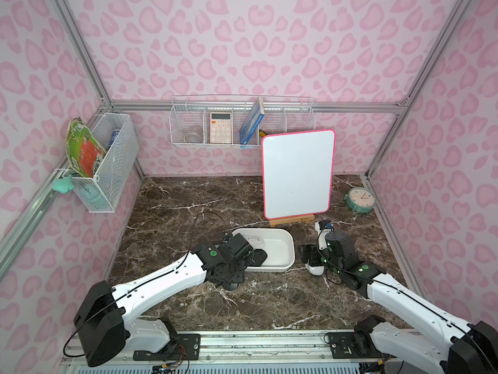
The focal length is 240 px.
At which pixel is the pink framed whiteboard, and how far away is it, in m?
(298, 167), 0.906 m
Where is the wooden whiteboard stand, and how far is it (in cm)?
(300, 219), 99.8 cm
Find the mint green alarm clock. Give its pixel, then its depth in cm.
(359, 200), 109.0 cm
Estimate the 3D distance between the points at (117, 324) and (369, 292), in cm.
53.6
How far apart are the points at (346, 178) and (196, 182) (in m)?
0.76
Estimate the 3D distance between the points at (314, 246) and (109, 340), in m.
0.57
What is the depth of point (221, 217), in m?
1.07
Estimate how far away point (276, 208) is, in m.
0.97
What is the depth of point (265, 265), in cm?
91.9
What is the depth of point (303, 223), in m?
1.05
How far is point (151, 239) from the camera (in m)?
1.01
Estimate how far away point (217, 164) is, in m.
1.23
